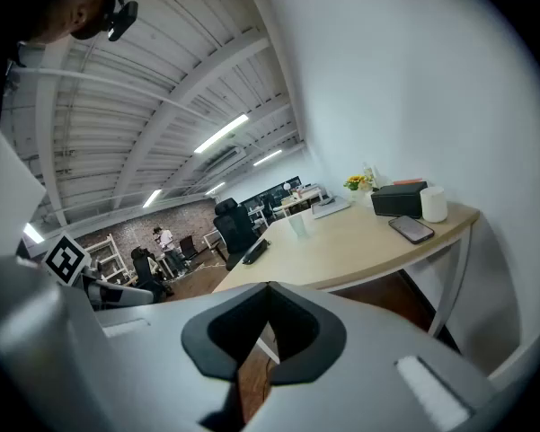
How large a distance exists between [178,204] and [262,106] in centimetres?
444.8

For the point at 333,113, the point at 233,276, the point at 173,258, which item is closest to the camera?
the point at 233,276

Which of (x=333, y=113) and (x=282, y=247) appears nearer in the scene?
(x=282, y=247)

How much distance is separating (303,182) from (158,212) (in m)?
5.531

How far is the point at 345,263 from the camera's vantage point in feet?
1.122

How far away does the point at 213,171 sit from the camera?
423.5cm

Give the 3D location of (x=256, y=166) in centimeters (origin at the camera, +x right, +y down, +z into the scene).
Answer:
(-52.2, -191.0, 505.3)

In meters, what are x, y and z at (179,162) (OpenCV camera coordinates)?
(-2.578, -1.536, 3.305)

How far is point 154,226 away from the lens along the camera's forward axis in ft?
13.137

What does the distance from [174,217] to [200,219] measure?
1.062 meters

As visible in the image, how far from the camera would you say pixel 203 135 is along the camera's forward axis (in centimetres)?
278.4

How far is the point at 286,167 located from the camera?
492.4 centimetres

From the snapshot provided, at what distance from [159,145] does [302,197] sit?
3.146 metres

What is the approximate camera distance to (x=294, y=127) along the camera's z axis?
4046 mm

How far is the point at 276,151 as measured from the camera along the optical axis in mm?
4805

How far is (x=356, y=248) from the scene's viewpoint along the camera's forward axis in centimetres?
38.0

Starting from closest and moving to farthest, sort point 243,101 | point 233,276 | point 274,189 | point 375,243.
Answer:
point 375,243 → point 233,276 → point 243,101 → point 274,189

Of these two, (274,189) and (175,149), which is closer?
(175,149)

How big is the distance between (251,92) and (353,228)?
297.6cm

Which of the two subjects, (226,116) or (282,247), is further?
(226,116)

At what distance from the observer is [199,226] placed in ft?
17.520

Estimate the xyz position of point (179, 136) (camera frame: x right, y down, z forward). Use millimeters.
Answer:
(-1941, -1714, 2349)

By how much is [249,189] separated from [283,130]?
2483 mm
